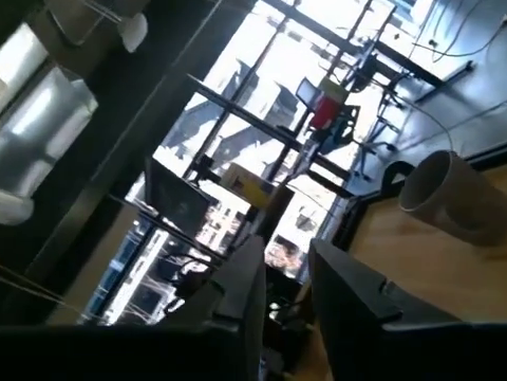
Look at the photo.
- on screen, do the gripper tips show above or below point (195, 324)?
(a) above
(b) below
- a
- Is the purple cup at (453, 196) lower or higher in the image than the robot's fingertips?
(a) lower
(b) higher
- b
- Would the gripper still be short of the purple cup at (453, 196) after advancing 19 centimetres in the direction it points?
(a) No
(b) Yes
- b
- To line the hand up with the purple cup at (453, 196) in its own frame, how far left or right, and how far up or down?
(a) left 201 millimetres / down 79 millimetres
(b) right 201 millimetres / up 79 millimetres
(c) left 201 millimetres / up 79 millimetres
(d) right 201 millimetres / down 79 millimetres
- d
